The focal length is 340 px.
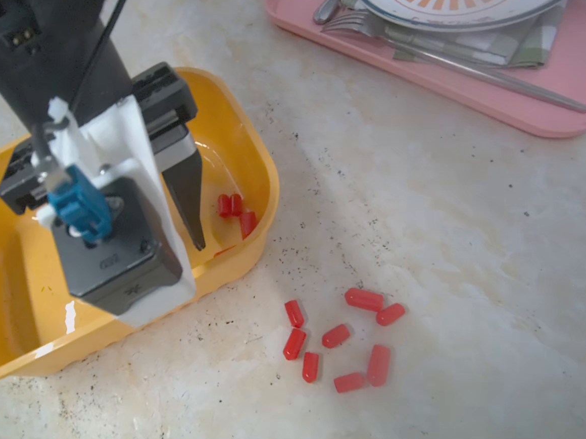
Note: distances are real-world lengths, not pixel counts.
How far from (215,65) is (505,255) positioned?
0.292m

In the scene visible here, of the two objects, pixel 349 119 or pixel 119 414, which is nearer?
pixel 119 414

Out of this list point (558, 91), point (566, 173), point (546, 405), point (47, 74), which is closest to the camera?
point (47, 74)

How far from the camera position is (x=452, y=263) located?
26.5 centimetres

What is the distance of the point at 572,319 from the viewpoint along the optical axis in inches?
9.90

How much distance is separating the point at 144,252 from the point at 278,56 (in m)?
0.295

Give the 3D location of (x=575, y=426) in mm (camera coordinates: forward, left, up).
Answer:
(224, -159, -113)

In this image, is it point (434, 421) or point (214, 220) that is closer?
point (434, 421)

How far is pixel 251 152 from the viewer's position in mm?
240

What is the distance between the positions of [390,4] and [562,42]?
14.1cm

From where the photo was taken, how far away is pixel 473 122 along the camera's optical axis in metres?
0.319

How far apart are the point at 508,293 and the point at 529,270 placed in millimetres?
22

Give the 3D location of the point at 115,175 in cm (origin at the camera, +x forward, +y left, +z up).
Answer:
(12.0, 6.8, 1.6)

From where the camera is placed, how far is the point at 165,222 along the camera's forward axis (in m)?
0.126

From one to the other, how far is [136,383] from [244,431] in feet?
0.270

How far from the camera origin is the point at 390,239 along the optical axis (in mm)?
272

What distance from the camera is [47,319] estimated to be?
23.1 centimetres

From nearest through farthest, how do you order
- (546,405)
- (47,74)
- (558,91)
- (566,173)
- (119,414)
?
(47,74)
(119,414)
(546,405)
(566,173)
(558,91)

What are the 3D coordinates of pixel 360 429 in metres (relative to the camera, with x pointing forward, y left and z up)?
(0.214, -0.040, -0.123)

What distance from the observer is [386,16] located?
330 mm

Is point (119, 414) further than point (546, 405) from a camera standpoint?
No

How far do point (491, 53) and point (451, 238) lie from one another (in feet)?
0.509

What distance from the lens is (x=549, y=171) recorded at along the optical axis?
0.300 meters
